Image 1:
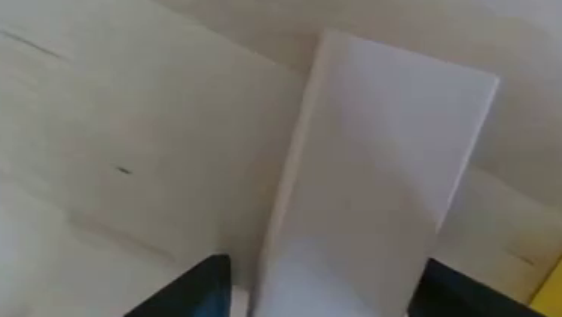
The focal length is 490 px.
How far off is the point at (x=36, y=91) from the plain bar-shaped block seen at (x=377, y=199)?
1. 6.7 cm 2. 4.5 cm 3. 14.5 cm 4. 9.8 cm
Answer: 1
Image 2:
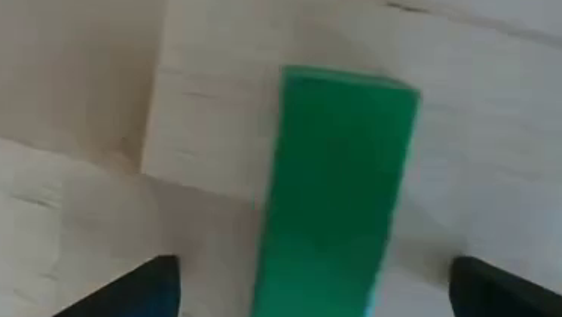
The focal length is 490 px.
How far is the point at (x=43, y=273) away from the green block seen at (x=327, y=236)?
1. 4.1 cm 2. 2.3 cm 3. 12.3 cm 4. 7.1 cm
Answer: 4
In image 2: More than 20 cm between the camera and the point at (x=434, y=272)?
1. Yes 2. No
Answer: 2
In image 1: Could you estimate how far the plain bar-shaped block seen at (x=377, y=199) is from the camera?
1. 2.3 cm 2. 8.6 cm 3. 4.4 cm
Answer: 2
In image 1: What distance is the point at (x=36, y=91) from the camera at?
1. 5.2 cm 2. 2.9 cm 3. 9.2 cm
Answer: 3
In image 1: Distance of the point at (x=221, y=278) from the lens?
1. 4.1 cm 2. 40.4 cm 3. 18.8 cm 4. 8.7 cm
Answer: 4
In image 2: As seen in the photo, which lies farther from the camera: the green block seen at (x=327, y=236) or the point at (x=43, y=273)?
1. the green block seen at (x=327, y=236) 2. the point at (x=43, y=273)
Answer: 2
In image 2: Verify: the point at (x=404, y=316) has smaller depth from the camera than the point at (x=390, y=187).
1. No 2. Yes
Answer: 1
